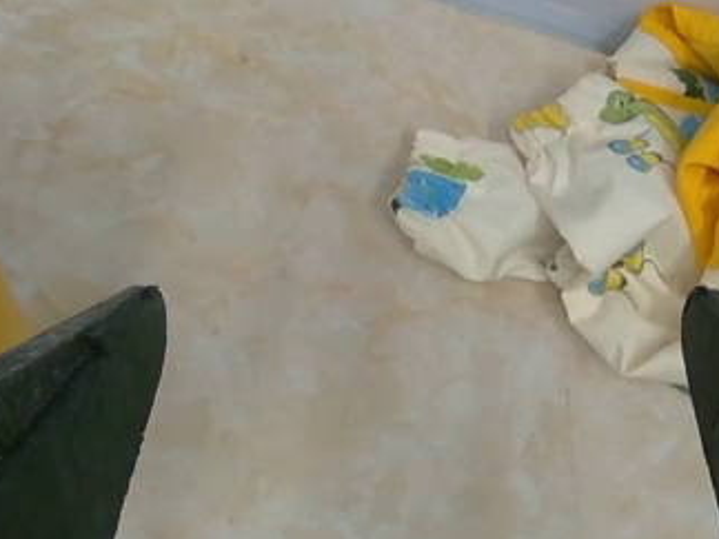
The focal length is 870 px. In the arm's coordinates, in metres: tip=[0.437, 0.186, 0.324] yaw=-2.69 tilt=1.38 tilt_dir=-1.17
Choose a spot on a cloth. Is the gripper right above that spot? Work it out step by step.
Cloth: pixel (700, 165)
Where the gripper would land: (242, 524)
Offset right in the image ≈ 0.212 m
Offset up in the image ≈ 0.178 m
Image right, in the arm's axes = (cos(yaw), sin(yaw)) = (cos(-2.69), sin(-2.69)) = (-0.900, -0.436)
Image up, in the arm's axes = (-sin(yaw), cos(yaw)) = (0.436, -0.900)
Move = offset right · image right + offset up · image up = 0.212 · (-0.900, -0.436) + 0.178 · (0.436, -0.900) = (-0.113, -0.253) m
New position = tip + move = (0.437, 0.186) + (-0.113, -0.253) = (0.324, -0.067) m
Length of the move = √((-0.113)² + (-0.253)²) = 0.277 m
Lined up (within 0.02 m)? 0.277 ≥ 0.02, so no
